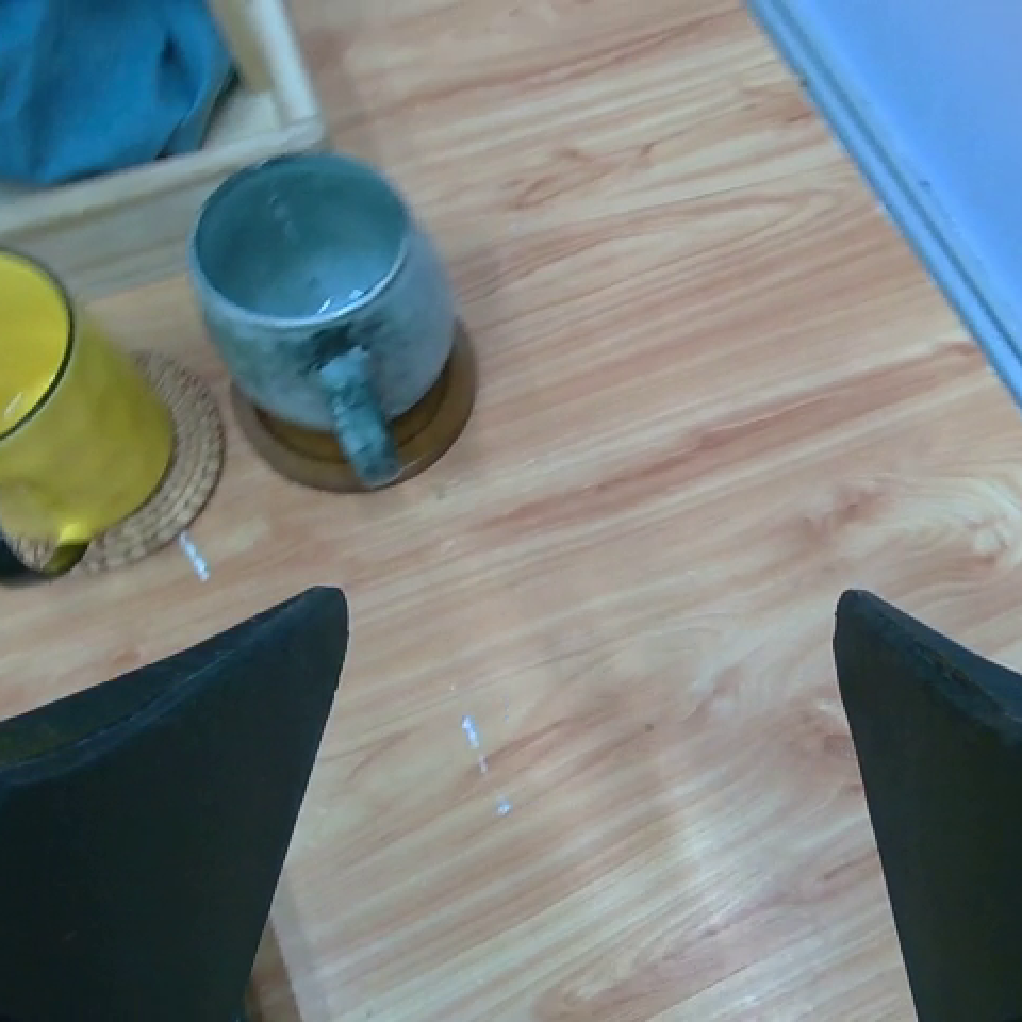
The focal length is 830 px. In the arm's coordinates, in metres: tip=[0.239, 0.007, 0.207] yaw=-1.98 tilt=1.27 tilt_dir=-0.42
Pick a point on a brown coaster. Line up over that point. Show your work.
Brown coaster: at (303, 456)
Spot straight below the gripper: (586, 748)
Gap right in the picture ≈ -0.126 m
Gap up in the picture ≈ 0.120 m
Picture right, in the arm's axes = (cos(yaw), sin(yaw)) = (cos(-1.98), sin(-1.98)) = (-0.398, -0.917)
Picture up, in the arm's axes = (-sin(yaw), cos(yaw)) = (0.917, -0.398)
Move = gap right × picture right + gap up × picture up = -0.126 × (-0.398, -0.917) + 0.120 × (0.917, -0.398) = (0.160, 0.068) m
Target = tip + move = (0.239, 0.007) + (0.160, 0.068) = (0.399, 0.075) m
Distance to move = √(0.160² + 0.068²) = 0.174 m
Lined up to begin with (within 0.02 m)? 0.174 ≥ 0.02, so no
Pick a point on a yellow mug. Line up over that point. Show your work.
Yellow mug: at (58, 426)
Spot straight below the gripper: (586, 748)
Gap right in the picture ≈ -0.184 m
Gap up in the picture ≈ 0.095 m
Picture right, in the arm's axes = (cos(yaw), sin(yaw)) = (cos(-1.98), sin(-1.98)) = (-0.398, -0.917)
Picture up, in the arm's axes = (-sin(yaw), cos(yaw)) = (0.917, -0.398)
Move = gap right × picture right + gap up × picture up = -0.184 × (-0.398, -0.917) + 0.095 × (0.917, -0.398) = (0.160, 0.131) m
Target = tip + move = (0.239, 0.007) + (0.160, 0.131) = (0.399, 0.138) m
Distance to move = √(0.160² + 0.131²) = 0.207 m
Lined up to begin with (within 0.02 m)? 0.207 ≥ 0.02, so no
